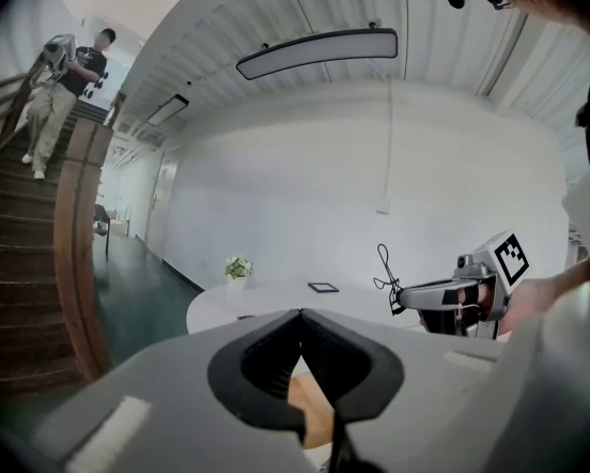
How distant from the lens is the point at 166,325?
3.867ft

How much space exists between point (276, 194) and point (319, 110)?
36.86 inches

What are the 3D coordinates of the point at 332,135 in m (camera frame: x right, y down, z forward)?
(0.329, -0.892, 1.253)

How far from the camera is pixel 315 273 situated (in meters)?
1.269

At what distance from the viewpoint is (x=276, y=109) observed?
153.0cm

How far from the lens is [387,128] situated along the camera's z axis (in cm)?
105.9

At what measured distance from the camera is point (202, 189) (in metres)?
1.952

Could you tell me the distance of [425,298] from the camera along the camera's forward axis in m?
0.158

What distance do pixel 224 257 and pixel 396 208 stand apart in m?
1.699

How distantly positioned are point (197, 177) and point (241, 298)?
7.031 feet

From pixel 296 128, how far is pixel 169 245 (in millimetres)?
2559

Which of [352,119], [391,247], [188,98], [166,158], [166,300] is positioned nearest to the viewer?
[391,247]

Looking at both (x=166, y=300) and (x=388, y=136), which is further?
(x=166, y=300)

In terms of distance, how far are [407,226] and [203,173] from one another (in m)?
2.411

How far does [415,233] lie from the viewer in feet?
3.196

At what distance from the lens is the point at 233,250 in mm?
1648

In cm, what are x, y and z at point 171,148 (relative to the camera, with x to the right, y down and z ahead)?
(-255.0, -178.7, 260.4)

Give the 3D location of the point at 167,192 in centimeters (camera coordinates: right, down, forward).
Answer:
(-233.0, -79.1, 245.8)

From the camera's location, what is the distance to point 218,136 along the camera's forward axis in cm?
191.4

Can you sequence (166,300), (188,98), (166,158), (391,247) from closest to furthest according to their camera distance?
1. (391,247)
2. (166,300)
3. (188,98)
4. (166,158)

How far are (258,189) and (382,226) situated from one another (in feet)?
3.854

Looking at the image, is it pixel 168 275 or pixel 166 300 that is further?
pixel 168 275
